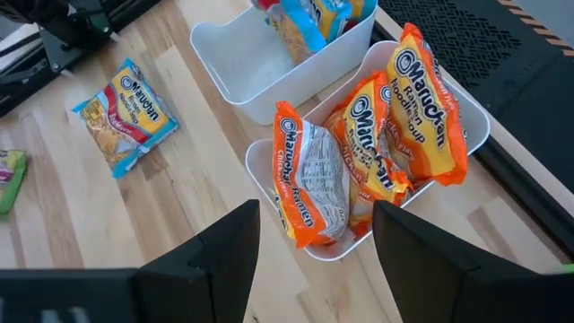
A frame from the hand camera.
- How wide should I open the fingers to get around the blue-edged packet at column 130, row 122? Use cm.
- 10.9 cm or so.
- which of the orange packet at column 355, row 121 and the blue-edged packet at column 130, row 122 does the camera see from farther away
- The blue-edged packet is the farther one.
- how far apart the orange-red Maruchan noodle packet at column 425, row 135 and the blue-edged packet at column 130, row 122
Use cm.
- 37.5 cm
